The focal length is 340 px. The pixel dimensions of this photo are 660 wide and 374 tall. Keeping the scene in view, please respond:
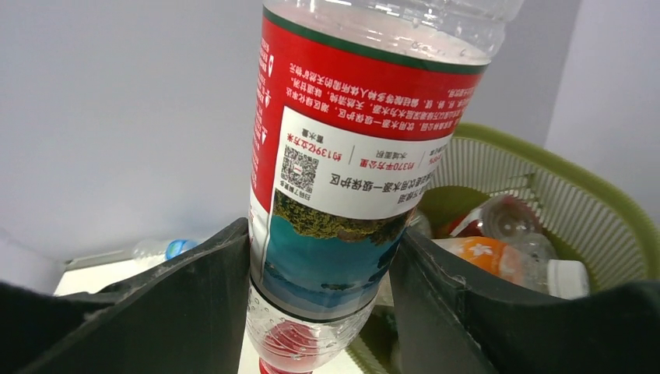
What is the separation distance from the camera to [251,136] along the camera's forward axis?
56.5 centimetres

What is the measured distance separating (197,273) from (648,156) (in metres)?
0.492

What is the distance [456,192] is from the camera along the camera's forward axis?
16.85 inches

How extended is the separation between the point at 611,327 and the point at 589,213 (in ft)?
1.051

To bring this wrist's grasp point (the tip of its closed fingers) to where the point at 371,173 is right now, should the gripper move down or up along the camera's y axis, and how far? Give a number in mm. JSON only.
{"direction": "up", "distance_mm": 21}

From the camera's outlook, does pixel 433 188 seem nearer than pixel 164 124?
Yes

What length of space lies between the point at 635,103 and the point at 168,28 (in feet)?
1.836

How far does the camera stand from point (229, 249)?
0.110 metres

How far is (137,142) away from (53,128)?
0.426 ft

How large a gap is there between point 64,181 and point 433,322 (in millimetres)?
772

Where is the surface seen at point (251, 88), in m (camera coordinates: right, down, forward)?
(-0.112, -0.142, 0.492)

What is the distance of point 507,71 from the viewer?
469 mm

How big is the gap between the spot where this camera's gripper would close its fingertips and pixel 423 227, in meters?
0.283

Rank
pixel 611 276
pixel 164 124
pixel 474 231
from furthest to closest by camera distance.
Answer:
1. pixel 164 124
2. pixel 474 231
3. pixel 611 276

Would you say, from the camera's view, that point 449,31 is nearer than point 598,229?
Yes

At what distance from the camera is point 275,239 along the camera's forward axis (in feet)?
0.323

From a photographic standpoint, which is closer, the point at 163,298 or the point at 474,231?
the point at 163,298

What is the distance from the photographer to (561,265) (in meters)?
0.227

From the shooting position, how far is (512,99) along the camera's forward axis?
502mm

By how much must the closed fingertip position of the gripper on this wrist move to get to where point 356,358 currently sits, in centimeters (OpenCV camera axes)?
(2.5, 11.6, 11.0)

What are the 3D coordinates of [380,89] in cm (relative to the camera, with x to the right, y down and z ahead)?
(1.1, -2.0, 6.9)

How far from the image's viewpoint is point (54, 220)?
2.429 feet

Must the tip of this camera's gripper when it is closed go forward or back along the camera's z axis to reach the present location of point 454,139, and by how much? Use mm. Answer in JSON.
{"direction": "forward", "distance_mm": 220}

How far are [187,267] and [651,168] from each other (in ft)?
1.625

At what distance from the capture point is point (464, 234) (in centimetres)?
36.2

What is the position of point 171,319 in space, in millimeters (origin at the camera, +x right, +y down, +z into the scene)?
(-33, 28, 70)

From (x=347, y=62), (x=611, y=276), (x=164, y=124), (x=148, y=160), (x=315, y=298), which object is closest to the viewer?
(x=347, y=62)
